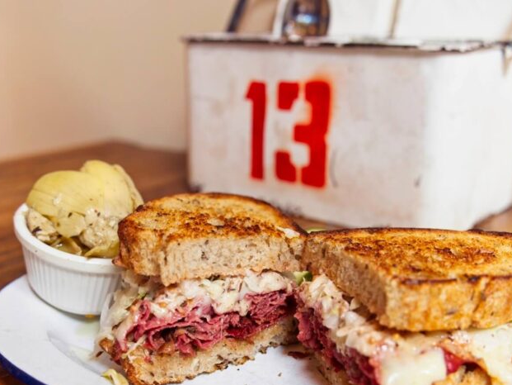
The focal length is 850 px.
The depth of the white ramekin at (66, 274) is 43 centimetres.
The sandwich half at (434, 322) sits 35 centimetres from the camera.
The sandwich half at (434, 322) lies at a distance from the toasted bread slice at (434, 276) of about 2 centimetres.
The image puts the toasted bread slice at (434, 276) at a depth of 36 centimetres.
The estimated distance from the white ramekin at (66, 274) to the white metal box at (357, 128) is 24 centimetres.
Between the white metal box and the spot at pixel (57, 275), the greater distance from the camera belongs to the white metal box.
